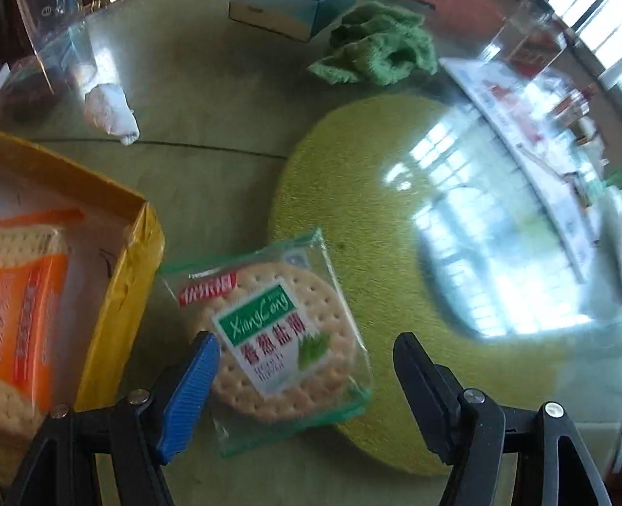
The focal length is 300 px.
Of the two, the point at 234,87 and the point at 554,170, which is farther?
the point at 554,170

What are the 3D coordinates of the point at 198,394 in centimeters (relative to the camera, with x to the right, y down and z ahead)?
(-3.7, 4.6, 8.6)

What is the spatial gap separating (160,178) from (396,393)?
0.608ft

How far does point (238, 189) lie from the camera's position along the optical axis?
170 mm

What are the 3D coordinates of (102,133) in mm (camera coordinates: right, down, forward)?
(-139, -81, 154)

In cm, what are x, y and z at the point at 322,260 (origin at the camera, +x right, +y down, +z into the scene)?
(0.5, 0.3, 13.9)

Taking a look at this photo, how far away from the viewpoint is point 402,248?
18.5 centimetres

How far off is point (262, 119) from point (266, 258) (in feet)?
0.349

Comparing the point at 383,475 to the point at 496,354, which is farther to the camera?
the point at 496,354

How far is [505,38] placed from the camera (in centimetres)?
38.6

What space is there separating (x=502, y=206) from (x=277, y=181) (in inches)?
7.66

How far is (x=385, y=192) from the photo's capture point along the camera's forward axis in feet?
0.637

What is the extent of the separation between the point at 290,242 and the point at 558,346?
0.269 meters

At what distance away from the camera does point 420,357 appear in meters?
0.093

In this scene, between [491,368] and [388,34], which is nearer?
[491,368]

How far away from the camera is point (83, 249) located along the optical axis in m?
0.116

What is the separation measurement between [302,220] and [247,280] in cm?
5.9

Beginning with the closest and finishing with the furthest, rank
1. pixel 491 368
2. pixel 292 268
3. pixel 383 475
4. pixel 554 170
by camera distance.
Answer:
pixel 292 268
pixel 383 475
pixel 491 368
pixel 554 170

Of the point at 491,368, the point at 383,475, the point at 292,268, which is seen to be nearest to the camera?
the point at 292,268

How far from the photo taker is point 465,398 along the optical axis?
0.070 metres

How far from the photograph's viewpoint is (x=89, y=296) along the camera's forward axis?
11.2 cm

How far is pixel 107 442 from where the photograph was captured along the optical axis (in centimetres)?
5.7

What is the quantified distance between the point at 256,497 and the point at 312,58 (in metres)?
0.319
